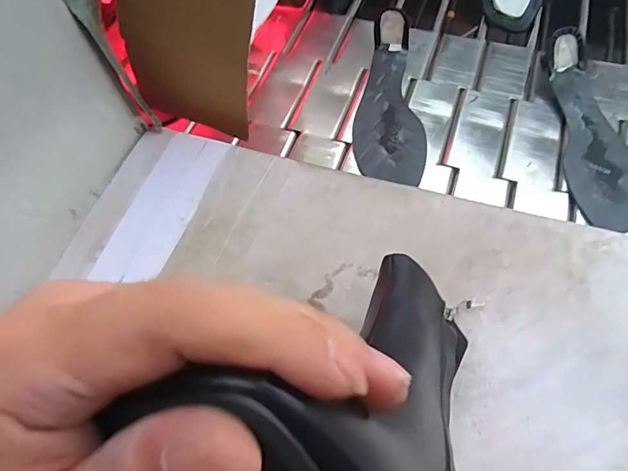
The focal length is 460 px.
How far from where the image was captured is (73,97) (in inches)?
15.54

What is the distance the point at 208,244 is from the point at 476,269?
9.49 inches

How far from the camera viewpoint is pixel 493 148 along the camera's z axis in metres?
0.523

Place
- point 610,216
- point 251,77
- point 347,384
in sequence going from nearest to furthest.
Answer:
point 347,384, point 610,216, point 251,77

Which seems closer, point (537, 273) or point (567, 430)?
point (567, 430)

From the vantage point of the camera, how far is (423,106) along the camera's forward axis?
22.03 inches

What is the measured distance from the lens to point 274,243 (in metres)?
0.428

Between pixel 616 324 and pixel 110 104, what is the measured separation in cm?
47.9

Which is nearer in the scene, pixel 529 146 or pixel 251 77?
pixel 529 146

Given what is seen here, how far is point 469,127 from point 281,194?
0.251 meters

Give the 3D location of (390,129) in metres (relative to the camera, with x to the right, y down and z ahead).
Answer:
(0.091, -0.126, 0.538)

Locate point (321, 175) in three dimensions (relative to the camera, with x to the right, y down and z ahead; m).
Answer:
(0.008, -0.059, 0.456)

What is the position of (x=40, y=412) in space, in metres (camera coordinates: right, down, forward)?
(-0.057, 0.037, 0.101)

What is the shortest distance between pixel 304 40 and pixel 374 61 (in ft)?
0.424

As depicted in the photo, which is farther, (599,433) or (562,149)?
(562,149)

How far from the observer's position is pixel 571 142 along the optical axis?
515mm

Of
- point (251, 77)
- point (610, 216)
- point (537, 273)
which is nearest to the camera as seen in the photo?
point (537, 273)

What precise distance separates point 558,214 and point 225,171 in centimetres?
35.1

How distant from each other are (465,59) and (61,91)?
47.0 cm

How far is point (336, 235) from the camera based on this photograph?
0.427 m

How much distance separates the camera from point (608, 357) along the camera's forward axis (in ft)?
1.166

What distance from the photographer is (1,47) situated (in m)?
0.324

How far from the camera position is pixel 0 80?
13.06 inches
